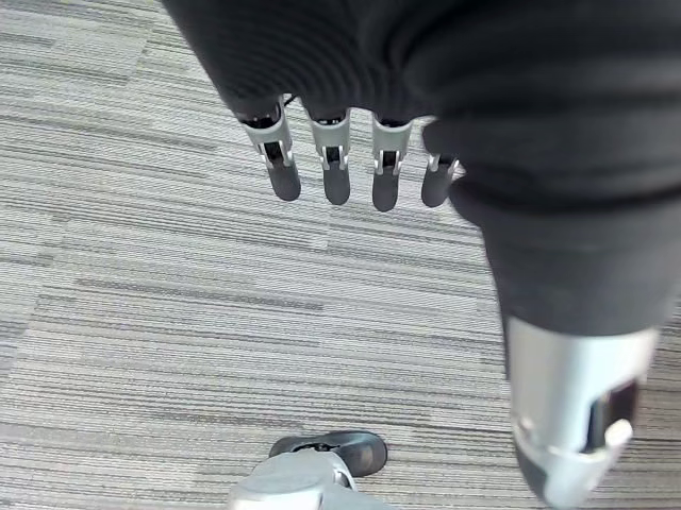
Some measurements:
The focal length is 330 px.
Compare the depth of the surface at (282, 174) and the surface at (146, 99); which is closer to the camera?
the surface at (282, 174)
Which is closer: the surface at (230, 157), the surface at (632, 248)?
the surface at (632, 248)
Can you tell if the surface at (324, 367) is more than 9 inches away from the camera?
yes
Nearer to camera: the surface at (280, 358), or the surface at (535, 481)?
the surface at (535, 481)
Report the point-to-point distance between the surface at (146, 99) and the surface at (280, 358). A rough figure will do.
21 inches
